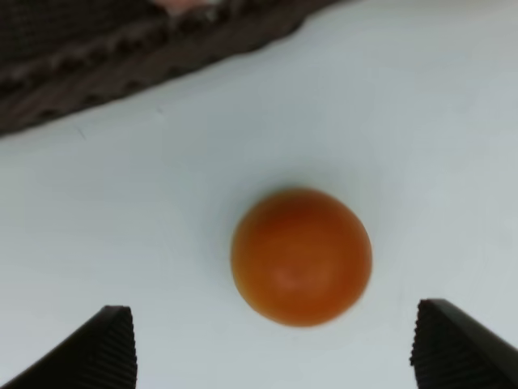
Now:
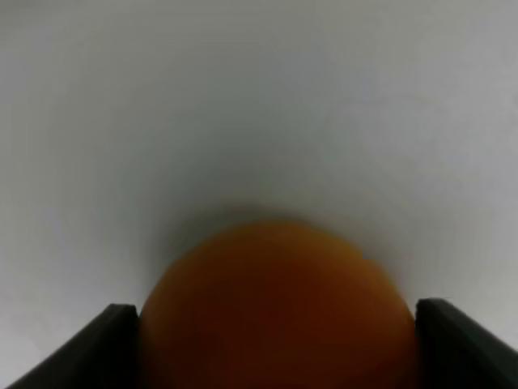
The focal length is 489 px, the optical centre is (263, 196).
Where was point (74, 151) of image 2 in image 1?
[207, 150]
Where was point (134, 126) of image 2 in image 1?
[236, 141]
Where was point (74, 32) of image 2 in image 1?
[216, 98]
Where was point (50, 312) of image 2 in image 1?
[178, 232]
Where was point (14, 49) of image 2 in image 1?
[188, 102]
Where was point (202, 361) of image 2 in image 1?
[272, 222]
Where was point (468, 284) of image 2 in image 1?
[390, 233]
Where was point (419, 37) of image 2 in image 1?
[367, 114]
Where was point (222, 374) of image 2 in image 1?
[281, 226]
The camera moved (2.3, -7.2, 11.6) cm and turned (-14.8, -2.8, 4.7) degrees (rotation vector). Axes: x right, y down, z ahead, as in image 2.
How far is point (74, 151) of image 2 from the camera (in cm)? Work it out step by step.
Match in image 1: (207, 150)
Lens distortion: small
Corrected for the turn = (207, 150) rotated by (14.8, 2.8, -4.7) degrees = (219, 21)
Parallax in x = 219 - 74 = 145 px
Pixels from centre = 219 - 263 = -44 px
Depth = (focal length * move right - pixels from centre * move ahead) / parallax = (489 * 2.3 - (-44) * 11.6) / 145 = (1124.7 - (-510.4)) / 145 = 1635.1 / 145 = 11.3 cm
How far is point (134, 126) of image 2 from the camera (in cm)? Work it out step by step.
Match in image 1: (236, 141)
Lens distortion: small
Corrected for the turn = (236, 141) rotated by (14.8, 2.8, -4.7) degrees = (249, 8)
Parallax in y = 8 - 126 = -118 px
Pixels from centre = 8 - 196 = -188 px
Depth = (focal length * move down - pixels from centre * move ahead) / parallax = (489 * (-7.2) - (-188) * 11.6) / (-118) = (-3520.8 - (-2180.8)) / (-118) = -1340 / (-118) = 11.4 cm
